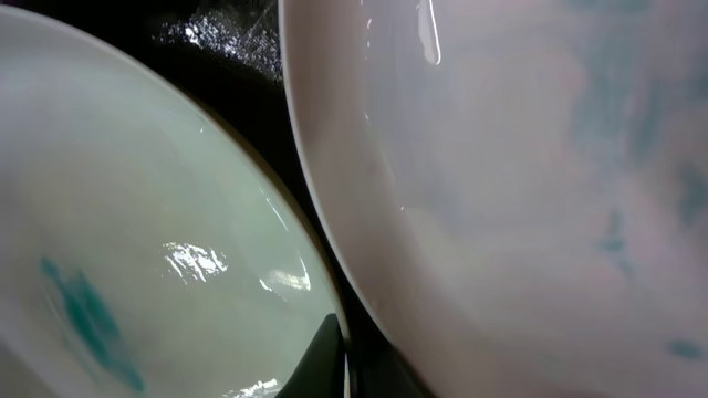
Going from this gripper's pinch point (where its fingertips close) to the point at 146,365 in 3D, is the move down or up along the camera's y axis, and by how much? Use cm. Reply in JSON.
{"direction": "down", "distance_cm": 2.8}

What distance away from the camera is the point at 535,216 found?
8.1cm

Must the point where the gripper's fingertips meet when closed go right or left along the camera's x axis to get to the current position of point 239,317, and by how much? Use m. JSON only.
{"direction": "left", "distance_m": 0.036}

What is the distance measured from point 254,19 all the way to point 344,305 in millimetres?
75

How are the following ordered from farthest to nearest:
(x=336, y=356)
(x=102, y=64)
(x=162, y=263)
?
(x=162, y=263) → (x=102, y=64) → (x=336, y=356)

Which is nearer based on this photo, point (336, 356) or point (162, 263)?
point (336, 356)

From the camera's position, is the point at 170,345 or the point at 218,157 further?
the point at 170,345

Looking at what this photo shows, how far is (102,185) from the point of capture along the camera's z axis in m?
0.113

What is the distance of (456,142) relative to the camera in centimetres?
8.1

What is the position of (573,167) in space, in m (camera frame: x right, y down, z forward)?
(0.048, -0.007, 0.077)

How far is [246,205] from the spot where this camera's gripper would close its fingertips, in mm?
44

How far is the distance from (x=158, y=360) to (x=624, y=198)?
15.4 cm

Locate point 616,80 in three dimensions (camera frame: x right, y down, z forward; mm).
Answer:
(53, -24, 71)

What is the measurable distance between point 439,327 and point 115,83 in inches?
4.23

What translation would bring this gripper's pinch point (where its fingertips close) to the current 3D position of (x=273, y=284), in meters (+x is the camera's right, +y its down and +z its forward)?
(-0.023, -0.009, 0.011)

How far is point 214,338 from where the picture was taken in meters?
0.122

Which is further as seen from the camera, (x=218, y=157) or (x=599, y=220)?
(x=218, y=157)

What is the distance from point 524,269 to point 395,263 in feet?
0.100

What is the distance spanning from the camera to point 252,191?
0.098m

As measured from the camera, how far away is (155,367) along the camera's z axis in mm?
133

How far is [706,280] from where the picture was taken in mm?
76

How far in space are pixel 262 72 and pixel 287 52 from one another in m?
0.014

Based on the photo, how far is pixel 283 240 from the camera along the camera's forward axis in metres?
0.099

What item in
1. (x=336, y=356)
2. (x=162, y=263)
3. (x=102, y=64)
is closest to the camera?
(x=336, y=356)

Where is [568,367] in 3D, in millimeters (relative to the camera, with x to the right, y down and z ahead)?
(55, 43, 89)

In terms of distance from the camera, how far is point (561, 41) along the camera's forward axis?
0.071 metres

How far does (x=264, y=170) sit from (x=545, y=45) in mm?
71
